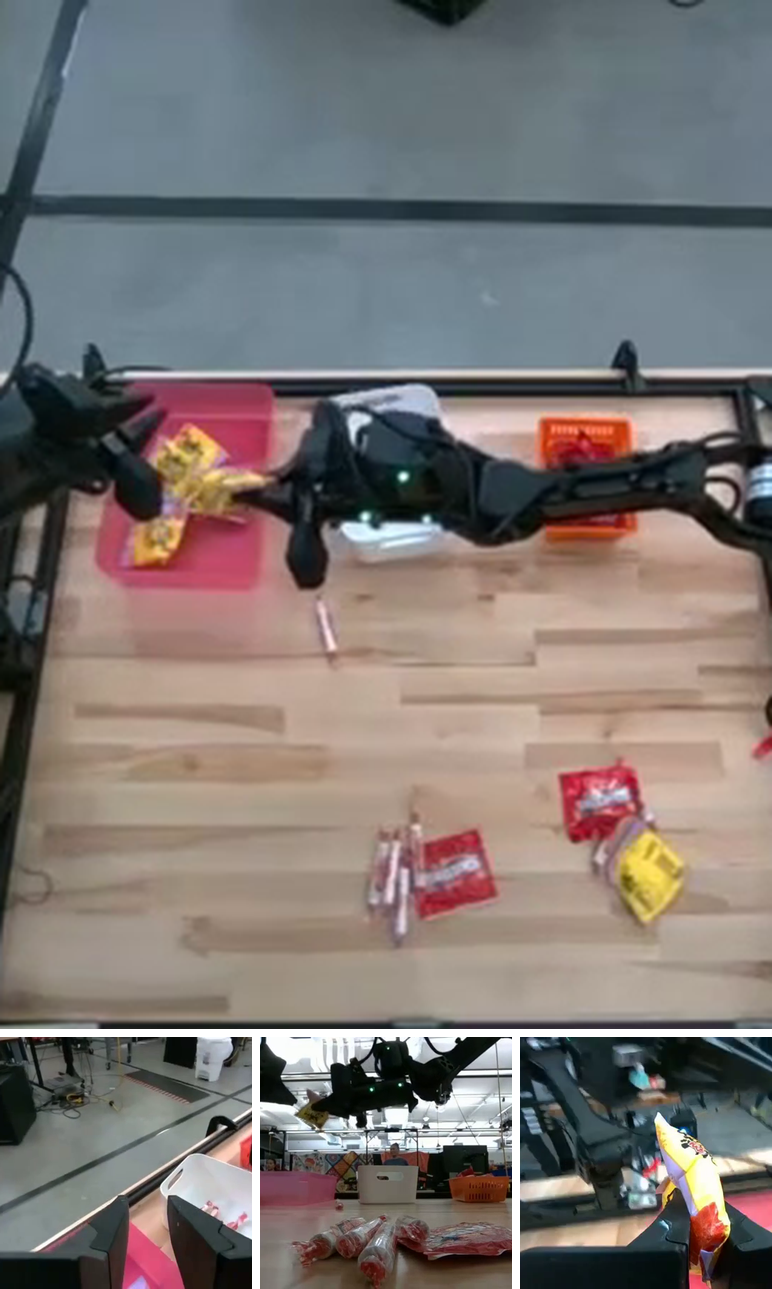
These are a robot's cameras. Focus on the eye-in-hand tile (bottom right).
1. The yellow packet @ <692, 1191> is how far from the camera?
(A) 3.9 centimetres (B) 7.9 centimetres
(B)
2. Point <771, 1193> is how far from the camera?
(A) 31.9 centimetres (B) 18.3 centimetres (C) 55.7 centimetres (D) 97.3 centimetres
(A)
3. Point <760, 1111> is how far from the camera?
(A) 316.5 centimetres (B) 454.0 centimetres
(A)
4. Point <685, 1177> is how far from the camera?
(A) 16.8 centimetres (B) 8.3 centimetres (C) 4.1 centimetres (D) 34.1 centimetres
(B)
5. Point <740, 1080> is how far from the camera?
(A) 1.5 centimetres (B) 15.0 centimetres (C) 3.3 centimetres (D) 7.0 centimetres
(B)
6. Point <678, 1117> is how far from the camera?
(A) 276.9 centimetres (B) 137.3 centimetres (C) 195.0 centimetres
(C)
